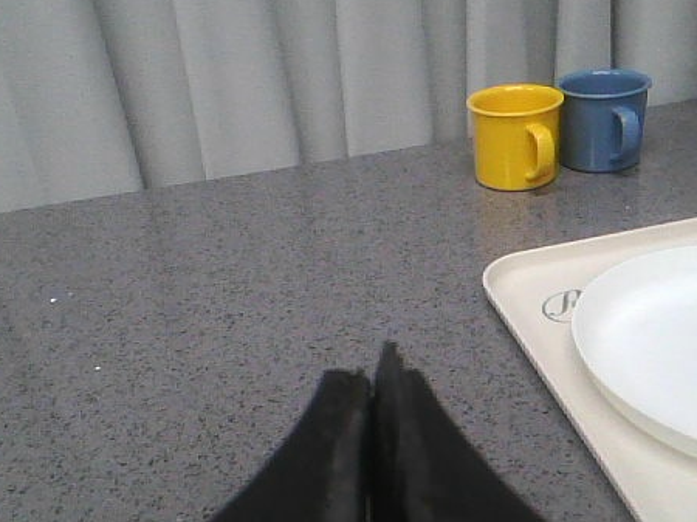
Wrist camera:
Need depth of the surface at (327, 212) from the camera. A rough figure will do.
626 millimetres

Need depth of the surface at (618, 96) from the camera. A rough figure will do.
592 millimetres

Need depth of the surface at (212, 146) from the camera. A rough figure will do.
702 millimetres

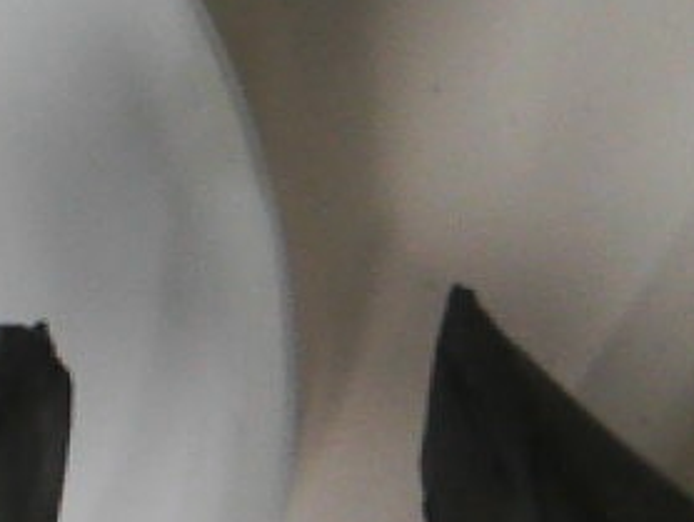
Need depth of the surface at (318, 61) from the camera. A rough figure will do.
164 millimetres

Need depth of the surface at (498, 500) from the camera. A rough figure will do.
107 millimetres

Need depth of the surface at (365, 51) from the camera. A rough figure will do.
164 millimetres

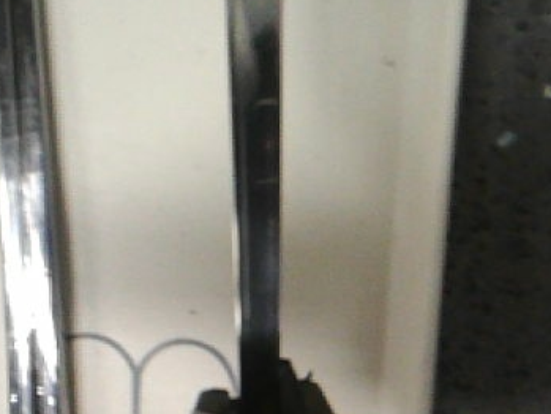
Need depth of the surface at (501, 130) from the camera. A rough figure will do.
160 millimetres

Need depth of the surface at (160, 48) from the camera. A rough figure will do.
160 millimetres

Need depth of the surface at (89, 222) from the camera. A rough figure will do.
166 millimetres

